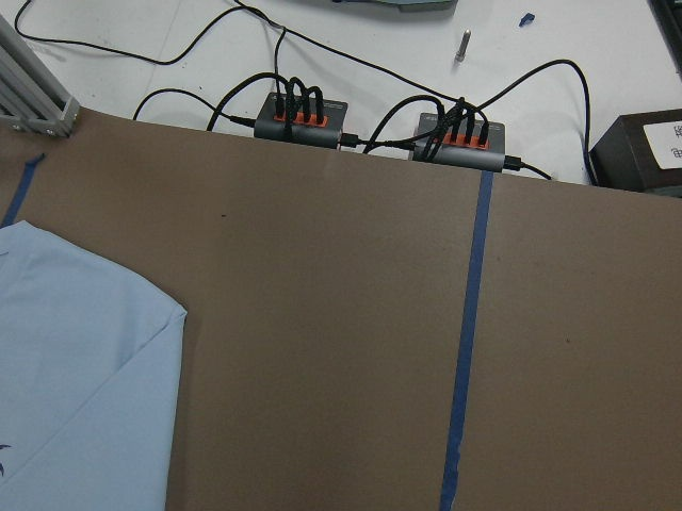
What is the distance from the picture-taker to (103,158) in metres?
0.45

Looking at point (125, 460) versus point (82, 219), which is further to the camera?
point (82, 219)

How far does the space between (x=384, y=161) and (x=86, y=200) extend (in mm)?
263

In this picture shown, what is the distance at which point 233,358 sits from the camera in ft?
1.26

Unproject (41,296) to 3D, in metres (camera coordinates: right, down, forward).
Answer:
(-0.248, 0.035, 0.405)

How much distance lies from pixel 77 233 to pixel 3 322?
90 mm

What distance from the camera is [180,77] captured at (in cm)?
60.3

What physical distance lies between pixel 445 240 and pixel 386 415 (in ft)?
0.49

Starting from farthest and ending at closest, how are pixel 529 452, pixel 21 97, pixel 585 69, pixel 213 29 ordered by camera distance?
pixel 213 29 > pixel 585 69 > pixel 21 97 > pixel 529 452

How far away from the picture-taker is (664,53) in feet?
1.92

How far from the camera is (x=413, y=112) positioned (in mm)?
565

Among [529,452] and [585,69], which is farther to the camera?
[585,69]

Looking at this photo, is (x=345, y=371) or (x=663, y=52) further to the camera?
(x=663, y=52)

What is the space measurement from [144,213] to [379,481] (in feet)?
0.95

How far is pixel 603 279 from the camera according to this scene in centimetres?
39.3

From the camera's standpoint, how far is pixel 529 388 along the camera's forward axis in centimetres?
36.8

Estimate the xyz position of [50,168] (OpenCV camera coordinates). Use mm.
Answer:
(-263, -77, 443)

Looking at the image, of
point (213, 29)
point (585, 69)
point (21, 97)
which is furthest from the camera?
point (213, 29)

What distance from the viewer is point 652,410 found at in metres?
0.36

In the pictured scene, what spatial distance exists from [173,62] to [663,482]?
2.127ft

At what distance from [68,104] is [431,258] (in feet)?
1.12

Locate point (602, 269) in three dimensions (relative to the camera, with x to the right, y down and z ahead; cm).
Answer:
(20.9, 1.3, 39.6)

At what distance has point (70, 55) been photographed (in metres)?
0.62
